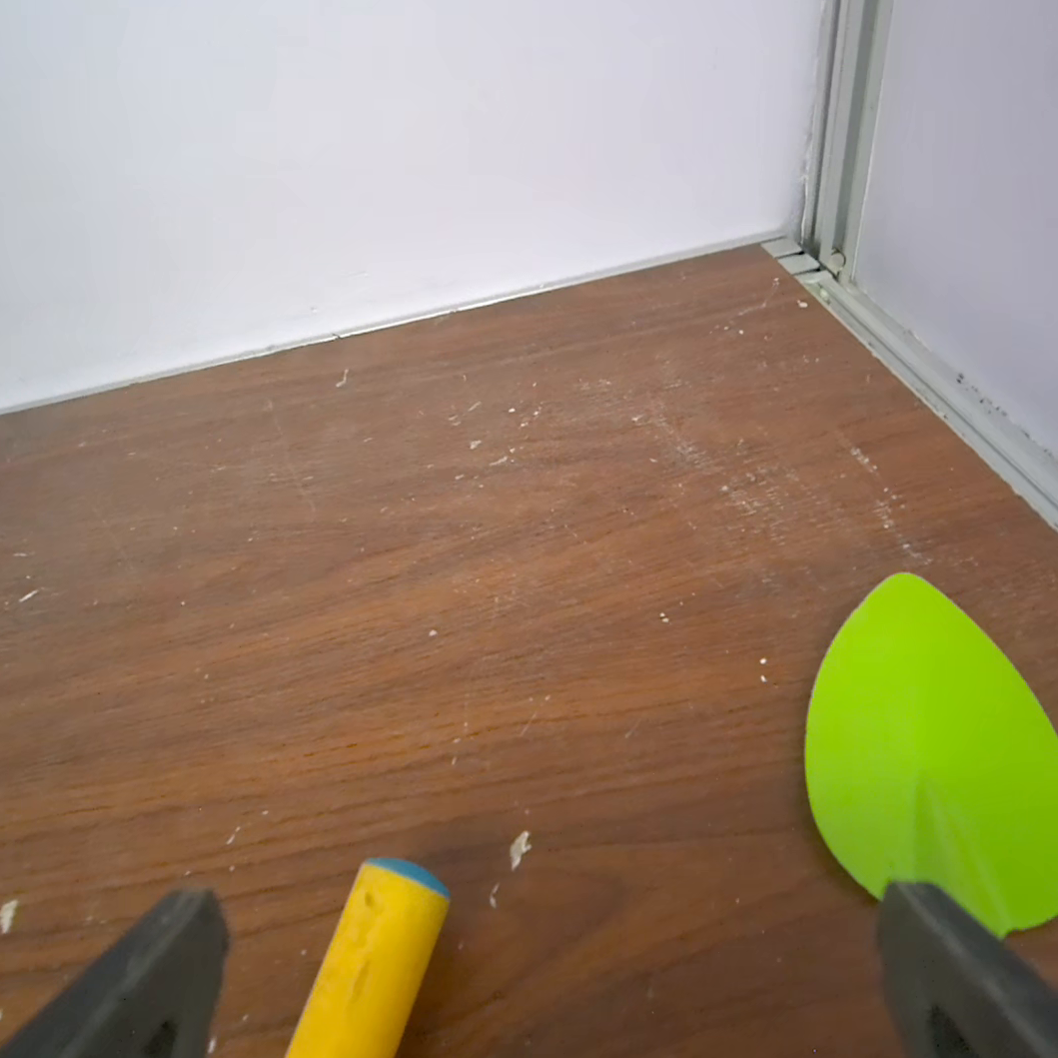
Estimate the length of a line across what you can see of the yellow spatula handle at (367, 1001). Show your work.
Actual size: about 2.7 cm
Opposite edges: (315, 981), (409, 1018)
Apparent size = sqrt((409 - 315)^2 + (1018 - 981)^2) = 101 px
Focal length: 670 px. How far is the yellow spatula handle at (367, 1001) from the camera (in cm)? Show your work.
Depth = focal length * actual size / apparent size = 670 * 2.7 / 101 = 17.9 cm
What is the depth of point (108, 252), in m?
0.438
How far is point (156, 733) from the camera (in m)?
0.268
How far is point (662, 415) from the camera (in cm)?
37.5
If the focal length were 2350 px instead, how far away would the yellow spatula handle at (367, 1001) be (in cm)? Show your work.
Depth = focal length * actual size / apparent size = 2350 * 2.7 / 101 = 62.8 cm
